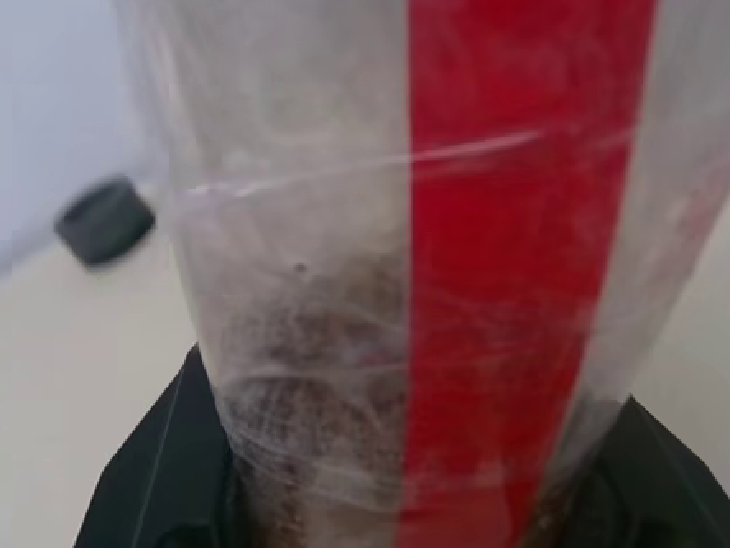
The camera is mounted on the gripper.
[request] What's the distance to point (x=508, y=545) from the camera position, in centimetres?
[reply] Around 6.4 centimetres
[request] What's the distance to point (x=466, y=97) from the camera position, in centimetres?
[reply] Around 6.3 centimetres
[request] What's the distance to point (x=604, y=68) from the camera position, in centimetres?
[reply] Around 6.3 centimetres
[request] What's the distance to point (x=275, y=436) from the camera position, in centimetres?
[reply] Around 5.9 centimetres
[request] What's the distance to point (x=296, y=542) from the camera position, in centimetres?
[reply] Around 6.4 centimetres
[request] What's the distance to point (x=569, y=208) from the camera position, in centimetres?
[reply] Around 6.5 centimetres
